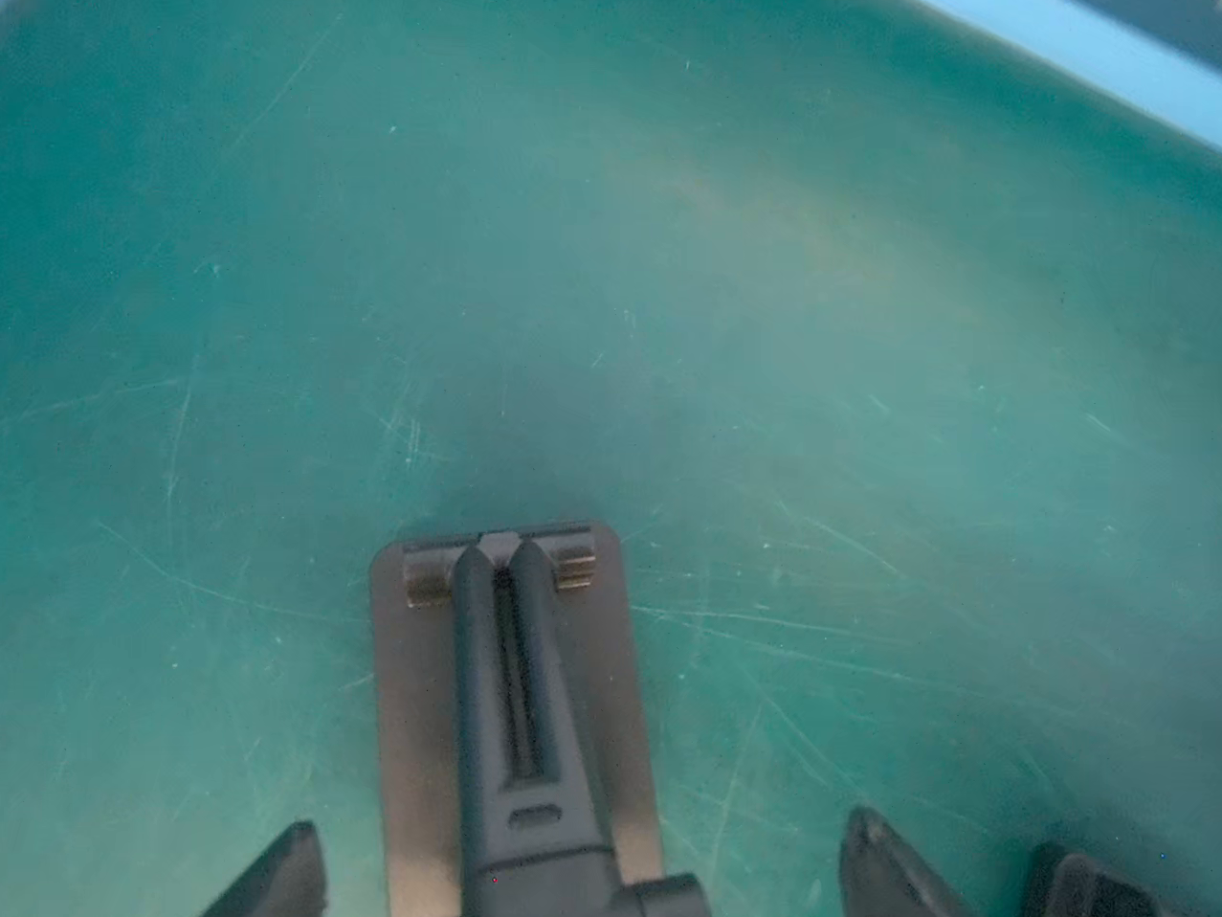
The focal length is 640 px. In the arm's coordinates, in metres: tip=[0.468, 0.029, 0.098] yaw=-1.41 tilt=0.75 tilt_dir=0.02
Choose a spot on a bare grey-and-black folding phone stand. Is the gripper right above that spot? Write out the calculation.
Bare grey-and-black folding phone stand: pixel (515, 686)
Where the gripper would land: (559, 829)
Error right in the image ≈ -0.007 m
Error up in the image ≈ 0.020 m
Image right, in the arm's axes = (cos(yaw), sin(yaw)) = (cos(-1.41), sin(-1.41)) = (0.160, -0.987)
Image up, in the arm's axes = (-sin(yaw), cos(yaw)) = (0.987, 0.160)
Move = error right * image right + error up * image up = -0.007 * (0.160, -0.987) + 0.020 * (0.987, 0.160) = (0.019, 0.010) m
New position = tip + move = (0.468, 0.029) + (0.019, 0.010) = (0.487, 0.039) m
Length of the move = sqrt(0.019^2 + 0.010^2) = 0.021 m
Lined up (within 0.02 m)? 0.021 >= 0.02, so no
